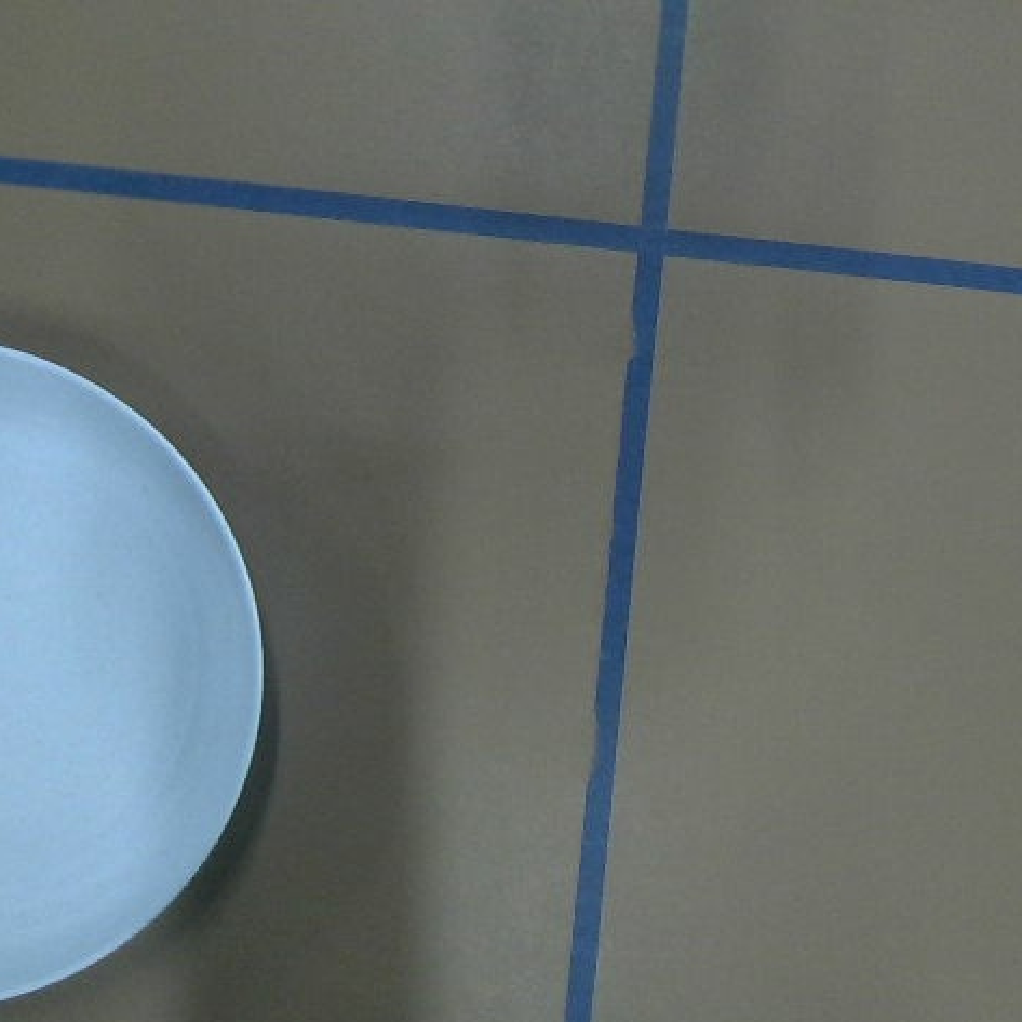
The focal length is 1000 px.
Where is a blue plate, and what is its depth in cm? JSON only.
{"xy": [93, 631], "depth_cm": 36.3}
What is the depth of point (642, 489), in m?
0.38
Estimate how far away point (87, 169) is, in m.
0.36
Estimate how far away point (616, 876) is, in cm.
37.5
